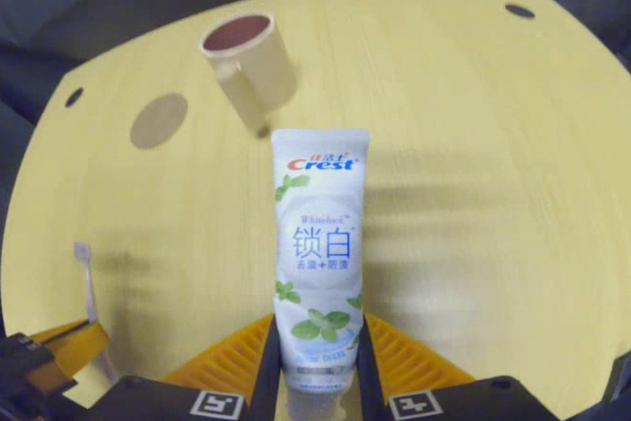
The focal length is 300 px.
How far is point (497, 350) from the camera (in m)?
0.17
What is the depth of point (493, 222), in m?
0.21
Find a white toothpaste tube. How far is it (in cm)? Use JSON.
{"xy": [317, 155], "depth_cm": 12.0}
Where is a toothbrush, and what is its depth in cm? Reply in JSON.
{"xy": [111, 374], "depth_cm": 20.3}
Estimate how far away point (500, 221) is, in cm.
21.4
